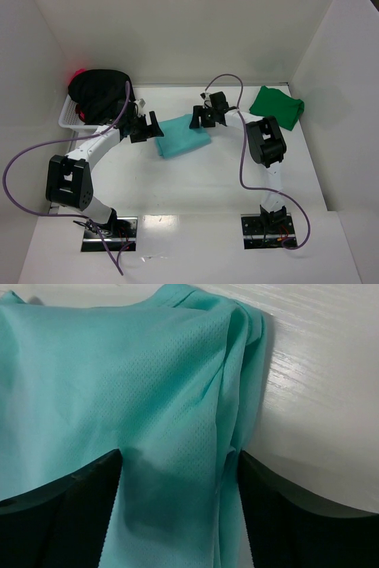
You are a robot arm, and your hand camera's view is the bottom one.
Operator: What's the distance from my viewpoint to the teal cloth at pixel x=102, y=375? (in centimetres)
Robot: Somewhere near 13.2 centimetres.
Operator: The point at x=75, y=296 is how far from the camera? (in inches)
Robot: It's 7.4 inches away.
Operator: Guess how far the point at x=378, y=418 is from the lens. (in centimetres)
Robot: Around 11.4 centimetres.
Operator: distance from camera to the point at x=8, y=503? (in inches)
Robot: It's 3.0 inches away.
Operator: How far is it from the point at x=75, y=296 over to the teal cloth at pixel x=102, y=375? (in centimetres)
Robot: Best guess: 9.5 centimetres.
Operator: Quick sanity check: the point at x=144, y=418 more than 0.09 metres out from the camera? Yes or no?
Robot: Yes
